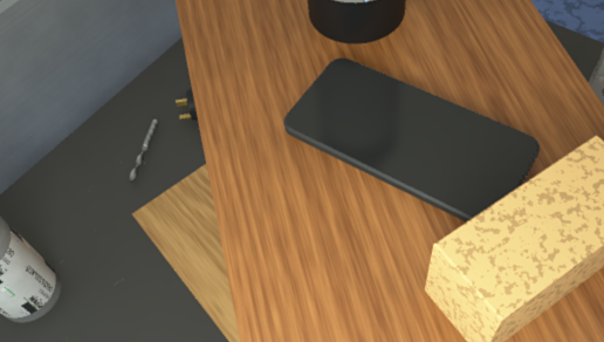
Input: Estimate how far from the lens the phone near (412, 138) is. A rough figure will do.
Output: Seen from the camera, the phone near (412, 138) lies at a depth of 39 cm.
Input: Estimate how far from the lens the box near (540, 243) is. A rough figure will do.
Output: Seen from the camera, the box near (540, 243) lies at a depth of 29 cm.
Input: Estimate how far from the lens pixel (523, 69) is. A rough figure will do.
Output: Seen from the camera, pixel (523, 69) lies at a depth of 43 cm.
Input: Estimate how far from the lens pixel (49, 275) is. A rough figure will do.
Output: Seen from the camera, pixel (49, 275) lies at a depth of 68 cm.
Input: Estimate how far from the lens pixel (453, 103) is. A rough figure will do.
Output: Seen from the camera, pixel (453, 103) lies at a depth of 41 cm.
Input: Estimate how far from the lens pixel (39, 271) is. A rough figure will do.
Output: Seen from the camera, pixel (39, 271) lies at a depth of 65 cm.
